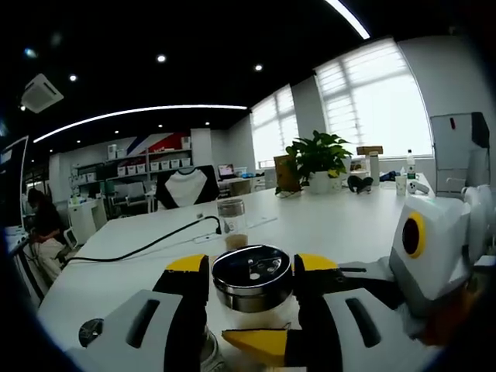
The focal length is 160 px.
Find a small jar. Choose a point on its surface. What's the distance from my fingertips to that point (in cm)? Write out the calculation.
Where the fingertips would meet: at (250, 247), depth ~ 12.4 cm
Small jar: at (231, 209), depth ~ 30.2 cm
Forward = object depth - fingertip depth = 30.2 - 12.4 = 17.8 cm
Right of the fingertips ~ -3.9 cm
Down from the fingertips ~ -0.3 cm
Total distance = sqrt(forward**2 + right**2 + down**2) = sqrt(17.8**2 + (-3.9)**2 + (-0.3)**2) = 18.2 cm
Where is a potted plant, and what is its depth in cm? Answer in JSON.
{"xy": [318, 156], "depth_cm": 84.7}
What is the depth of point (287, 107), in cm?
313.5
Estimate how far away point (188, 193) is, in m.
1.085
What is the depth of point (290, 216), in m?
0.562
